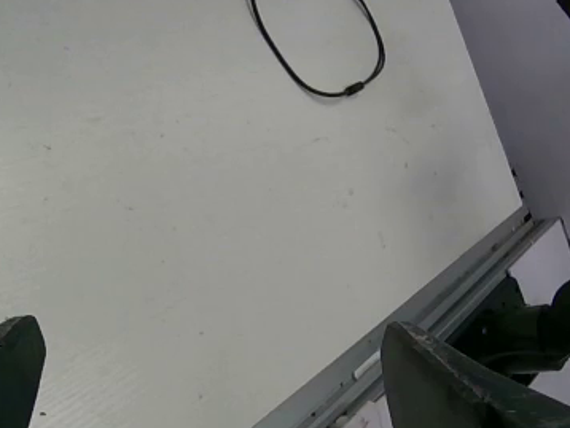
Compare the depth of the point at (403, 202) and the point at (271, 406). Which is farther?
The point at (403, 202)

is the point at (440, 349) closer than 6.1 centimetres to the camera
No

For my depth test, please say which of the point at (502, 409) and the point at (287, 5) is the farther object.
The point at (287, 5)

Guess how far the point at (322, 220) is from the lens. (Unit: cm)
49 centimetres

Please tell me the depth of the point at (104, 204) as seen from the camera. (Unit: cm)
35 centimetres

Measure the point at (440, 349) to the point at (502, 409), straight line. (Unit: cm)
3 centimetres

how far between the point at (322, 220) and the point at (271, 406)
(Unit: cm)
15 centimetres

